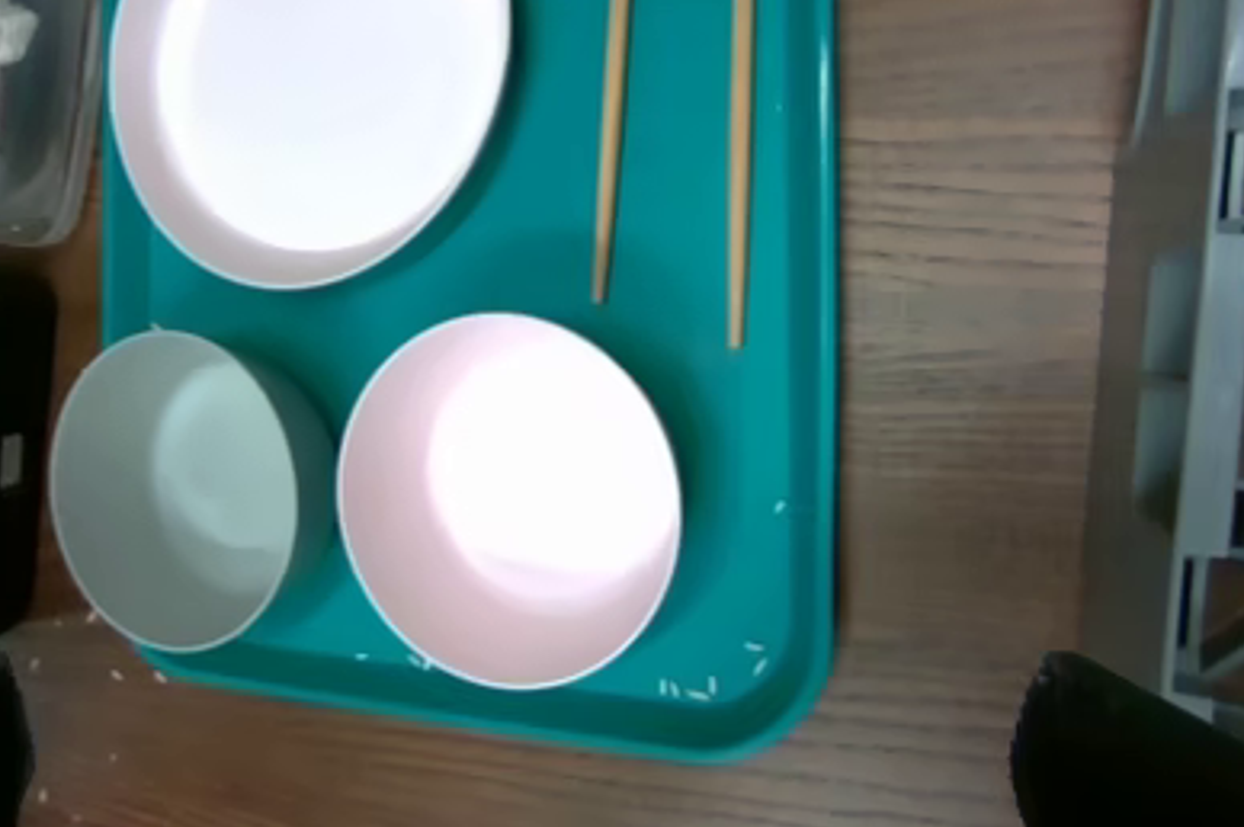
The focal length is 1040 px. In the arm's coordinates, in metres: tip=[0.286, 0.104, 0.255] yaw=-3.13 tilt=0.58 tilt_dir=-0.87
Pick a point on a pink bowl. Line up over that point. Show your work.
Pink bowl: pixel (511, 498)
Going straight down, the gripper lands at: (829, 444)
Offset right in the image ≈ -0.110 m
Offset up in the image ≈ -0.025 m
Image right, in the arm's axes = (cos(yaw), sin(yaw)) = (cos(-3.13), sin(-3.13)) = (-1.000, -0.012)
Image up, in the arm's axes = (-sin(yaw), cos(yaw)) = (0.012, -1.000)
Move = offset right × image right + offset up × image up = -0.110 × (-1.000, -0.012) + (-0.025) × (0.012, -1.000) = (0.110, 0.026) m
New position = tip + move = (0.286, 0.104) + (0.110, 0.026) = (0.396, 0.130) m
Length of the move = √(0.110² + 0.026²) = 0.113 m
Lined up before moving (within 0.02 m)? 0.113 ≥ 0.02, so no
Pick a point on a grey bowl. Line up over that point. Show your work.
Grey bowl: pixel (171, 488)
Going straight down, the gripper lands at: (829, 444)
Offset right in the image ≈ -0.261 m
Offset up in the image ≈ -0.030 m
Image right, in the arm's axes = (cos(yaw), sin(yaw)) = (cos(-3.13), sin(-3.13)) = (-1.000, -0.012)
Image up, in the arm's axes = (-sin(yaw), cos(yaw)) = (0.012, -1.000)
Move = offset right × image right + offset up × image up = -0.261 × (-1.000, -0.012) + (-0.030) × (0.012, -1.000) = (0.261, 0.033) m
New position = tip + move = (0.286, 0.104) + (0.261, 0.033) = (0.547, 0.137) m
Length of the move = √(0.261² + 0.033²) = 0.263 m
Lined up before moving (within 0.02 m)? 0.263 ≥ 0.02, so no
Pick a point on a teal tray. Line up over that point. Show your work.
Teal tray: pixel (787, 235)
Going straight down, the gripper lands at: (829, 444)
Offset right in the image ≈ -0.015 m
Offset up in the image ≈ 0.066 m
Image right, in the arm's axes = (cos(yaw), sin(yaw)) = (cos(-3.13), sin(-3.13)) = (-1.000, -0.012)
Image up, in the arm's axes = (-sin(yaw), cos(yaw)) = (0.012, -1.000)
Move = offset right × image right + offset up × image up = -0.015 × (-1.000, -0.012) + 0.066 × (0.012, -1.000) = (0.016, -0.066) m
New position = tip + move = (0.286, 0.104) + (0.016, -0.066) = (0.302, 0.038) m
Length of the move = √(0.016² + (-0.066)²) = 0.068 m
Lined up before moving (within 0.02 m)? 0.068 ≥ 0.02, so no
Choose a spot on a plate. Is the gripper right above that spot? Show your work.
Plate: pixel (312, 43)
Going straight down, the gripper lands at: (829, 444)
Offset right in the image ≈ -0.200 m
Offset up in the image ≈ 0.149 m
Image right, in the arm's axes = (cos(yaw), sin(yaw)) = (cos(-3.13), sin(-3.13)) = (-1.000, -0.012)
Image up, in the arm's axes = (-sin(yaw), cos(yaw)) = (0.012, -1.000)
Move = offset right × image right + offset up × image up = -0.200 × (-1.000, -0.012) + 0.149 × (0.012, -1.000) = (0.202, -0.147) m
New position = tip + move = (0.286, 0.104) + (0.202, -0.147) = (0.488, -0.043) m
Length of the move = √(0.202² + (-0.147)²) = 0.250 m
Lined up (within 0.02 m)? 0.250 ≥ 0.02, so no
